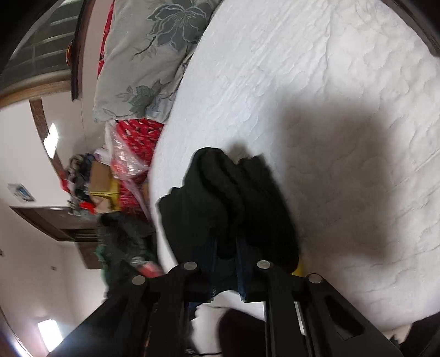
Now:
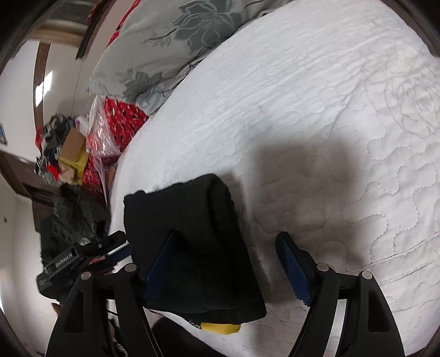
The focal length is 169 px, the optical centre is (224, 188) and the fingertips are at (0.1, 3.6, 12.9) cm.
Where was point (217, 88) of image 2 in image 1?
[215, 70]
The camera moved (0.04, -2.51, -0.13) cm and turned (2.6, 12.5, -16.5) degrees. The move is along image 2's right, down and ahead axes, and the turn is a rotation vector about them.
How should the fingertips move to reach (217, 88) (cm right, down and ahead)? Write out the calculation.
Same point in image 1: (215, 70)
Lens distortion: too large to triangulate
Depth ≈ 21.7 cm
Right of the camera ≈ -1.0 cm
Down from the camera ≈ -14.7 cm
From the fingertips = (right, down, depth) − fingertips = (-1.0, -14.7, 21.7) − (0.1, 3.6, 12.9) = (-1.1, -18.3, 8.8) cm
Between the fingers? no
